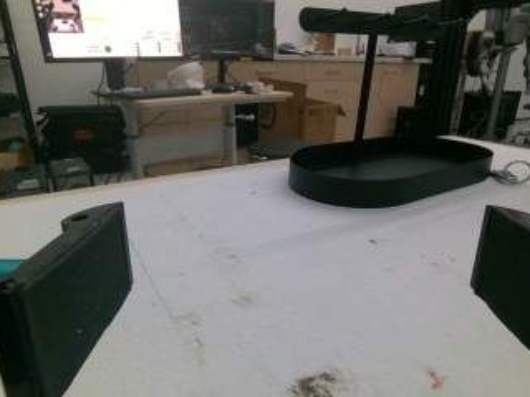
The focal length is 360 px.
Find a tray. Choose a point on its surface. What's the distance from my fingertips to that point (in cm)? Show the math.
Where the fingertips would meet: pixel (295, 222), depth ≈ 11.4 cm
Tray: pixel (332, 166), depth ≈ 52.2 cm
Forward = object depth - fingertip depth = 52.2 - 11.4 = 40.8 cm
Right of the fingertips ≈ 8.7 cm
Down from the fingertips ≈ -5.5 cm
Straight-line distance = √(forward² + right² + down²) = √(40.8² + 8.7² + (-5.5)²) = 42.1 cm
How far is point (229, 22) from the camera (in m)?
1.563
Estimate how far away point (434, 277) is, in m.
0.263
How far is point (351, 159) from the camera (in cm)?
54.8
